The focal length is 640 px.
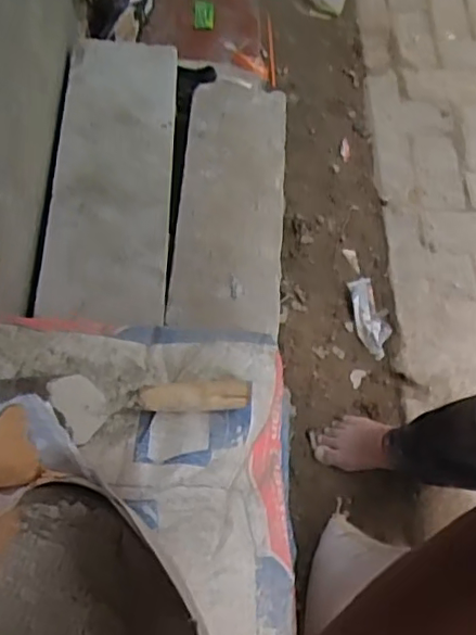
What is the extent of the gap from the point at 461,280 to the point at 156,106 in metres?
0.683

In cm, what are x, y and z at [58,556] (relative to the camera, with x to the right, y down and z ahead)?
(-10.0, 13.2, 36.4)

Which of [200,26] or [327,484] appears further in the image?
[200,26]

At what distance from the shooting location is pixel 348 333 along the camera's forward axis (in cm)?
121.7

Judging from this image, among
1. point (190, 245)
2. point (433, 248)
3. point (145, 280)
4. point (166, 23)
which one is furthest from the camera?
point (166, 23)

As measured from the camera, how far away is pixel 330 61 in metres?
1.454

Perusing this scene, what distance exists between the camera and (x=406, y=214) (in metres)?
1.324

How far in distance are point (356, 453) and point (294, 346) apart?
215mm

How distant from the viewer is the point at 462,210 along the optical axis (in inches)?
52.65

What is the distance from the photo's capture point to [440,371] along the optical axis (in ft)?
3.919

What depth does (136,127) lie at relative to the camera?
110.5 centimetres

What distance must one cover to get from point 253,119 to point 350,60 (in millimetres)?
386

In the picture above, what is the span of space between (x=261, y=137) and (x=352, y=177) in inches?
9.73

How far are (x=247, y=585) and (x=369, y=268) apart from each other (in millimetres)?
739

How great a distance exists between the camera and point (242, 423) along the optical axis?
30.02 inches

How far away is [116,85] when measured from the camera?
3.639ft

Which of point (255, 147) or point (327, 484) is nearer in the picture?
point (327, 484)

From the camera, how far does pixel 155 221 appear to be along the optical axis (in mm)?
1045

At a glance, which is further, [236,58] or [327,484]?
[236,58]

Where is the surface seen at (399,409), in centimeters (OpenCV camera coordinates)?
(29.8, 16.9, 117.7)

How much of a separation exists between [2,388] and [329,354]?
2.127 feet

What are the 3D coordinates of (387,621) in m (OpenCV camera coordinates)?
(0.062, 0.126, 0.270)

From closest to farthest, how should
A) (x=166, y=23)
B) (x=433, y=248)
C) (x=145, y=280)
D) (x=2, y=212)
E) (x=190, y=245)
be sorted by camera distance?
(x=2, y=212) < (x=145, y=280) < (x=190, y=245) < (x=433, y=248) < (x=166, y=23)
